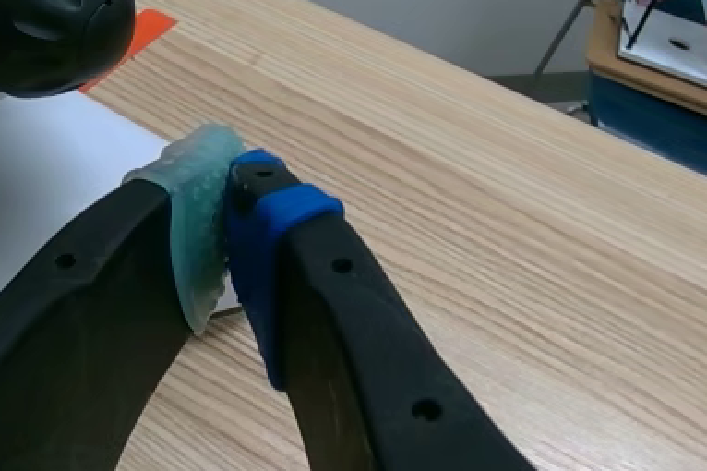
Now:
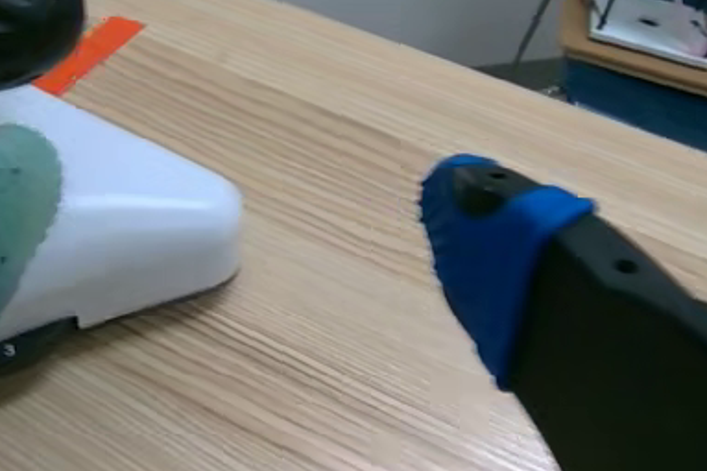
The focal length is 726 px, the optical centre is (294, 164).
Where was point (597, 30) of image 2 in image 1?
[625, 49]
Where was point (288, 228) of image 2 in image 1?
hidden
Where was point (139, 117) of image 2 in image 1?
[167, 117]
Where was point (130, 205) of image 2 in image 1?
hidden
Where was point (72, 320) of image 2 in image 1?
hidden
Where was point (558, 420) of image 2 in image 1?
on the gripper
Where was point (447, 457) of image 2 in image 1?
out of view
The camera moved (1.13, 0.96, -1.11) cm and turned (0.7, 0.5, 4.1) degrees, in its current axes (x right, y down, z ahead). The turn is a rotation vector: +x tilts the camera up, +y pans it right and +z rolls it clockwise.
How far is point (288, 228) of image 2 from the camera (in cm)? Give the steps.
Match in image 1: hidden, so can't triangulate
Depth: about 30.5 cm
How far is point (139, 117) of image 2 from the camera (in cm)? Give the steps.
Match in image 1: (167, 117)
Lens distortion: small
Without the rotation = (167, 117) rotated by (-0.7, -0.5, -4.1) degrees = (158, 135)
Parallax in x = 158 - 139 = 19 px
Pixels from centre = 158 - 294 = -136 px
Depth = (focal length * move right - pixels from centre * move ahead) / parallax = (726 * 1.13 - (-136) * (-1.11)) / 19 = (820.38 - 150.96) / 19 = 669.42 / 19 = 35.2 cm
